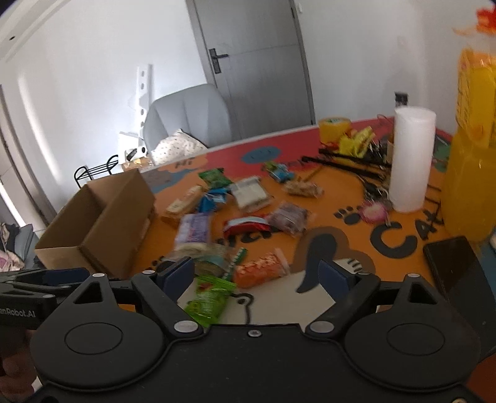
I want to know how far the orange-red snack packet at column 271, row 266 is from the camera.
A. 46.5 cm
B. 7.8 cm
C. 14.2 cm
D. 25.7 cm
D. 25.7 cm
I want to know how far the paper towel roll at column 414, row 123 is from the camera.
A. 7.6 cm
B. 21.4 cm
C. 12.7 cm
B. 21.4 cm
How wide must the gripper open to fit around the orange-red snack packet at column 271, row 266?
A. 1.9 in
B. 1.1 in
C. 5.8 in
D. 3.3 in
B. 1.1 in
